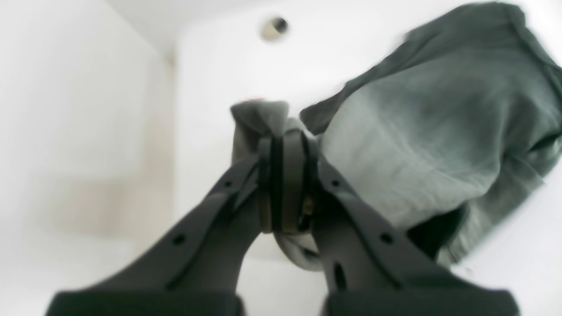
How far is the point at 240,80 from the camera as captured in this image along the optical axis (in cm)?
50.8

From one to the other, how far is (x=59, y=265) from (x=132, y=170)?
8.67 inches

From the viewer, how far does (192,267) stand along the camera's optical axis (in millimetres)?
56

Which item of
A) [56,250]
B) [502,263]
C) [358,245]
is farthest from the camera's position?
[56,250]

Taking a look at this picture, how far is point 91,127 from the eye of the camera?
1.593 feet

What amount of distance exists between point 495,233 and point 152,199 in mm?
674

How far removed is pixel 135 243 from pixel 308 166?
59.8 cm

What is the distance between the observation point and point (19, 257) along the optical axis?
372mm

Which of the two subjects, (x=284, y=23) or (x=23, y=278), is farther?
(x=284, y=23)

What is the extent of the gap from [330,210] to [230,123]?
0.427 metres

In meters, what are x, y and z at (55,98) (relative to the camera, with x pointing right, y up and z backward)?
(-0.426, 0.116, -0.435)

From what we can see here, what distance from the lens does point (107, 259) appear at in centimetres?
49.0

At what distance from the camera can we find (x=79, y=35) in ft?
1.579

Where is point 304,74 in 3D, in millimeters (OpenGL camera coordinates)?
(36, 168, -464)

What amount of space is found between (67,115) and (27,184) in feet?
0.464

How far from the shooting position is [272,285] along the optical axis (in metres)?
0.369

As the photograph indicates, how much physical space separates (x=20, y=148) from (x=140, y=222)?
0.260m

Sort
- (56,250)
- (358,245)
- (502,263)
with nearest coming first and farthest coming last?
1. (358,245)
2. (502,263)
3. (56,250)

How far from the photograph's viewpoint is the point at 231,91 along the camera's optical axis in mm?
506

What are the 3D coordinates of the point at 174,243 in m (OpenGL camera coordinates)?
(-0.029, -0.022, -0.062)

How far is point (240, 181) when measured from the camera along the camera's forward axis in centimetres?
8.9

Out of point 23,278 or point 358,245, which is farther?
point 23,278

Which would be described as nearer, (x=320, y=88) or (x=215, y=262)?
(x=215, y=262)
